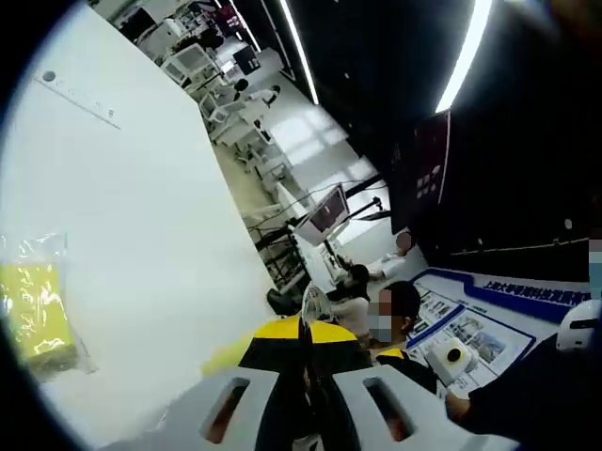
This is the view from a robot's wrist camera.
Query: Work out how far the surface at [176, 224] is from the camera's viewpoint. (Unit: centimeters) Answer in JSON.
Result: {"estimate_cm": 32}
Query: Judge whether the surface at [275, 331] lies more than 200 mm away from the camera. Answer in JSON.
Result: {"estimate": false}
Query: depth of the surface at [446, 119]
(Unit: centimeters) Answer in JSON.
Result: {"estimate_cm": 52}
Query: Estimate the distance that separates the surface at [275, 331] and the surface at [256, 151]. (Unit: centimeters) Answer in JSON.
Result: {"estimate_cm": 482}
